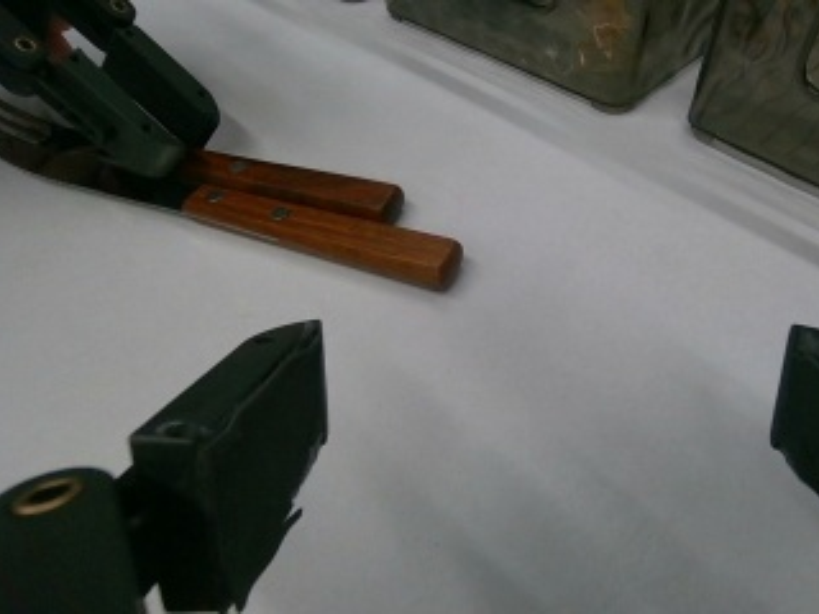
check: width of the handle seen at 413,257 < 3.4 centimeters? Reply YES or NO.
YES

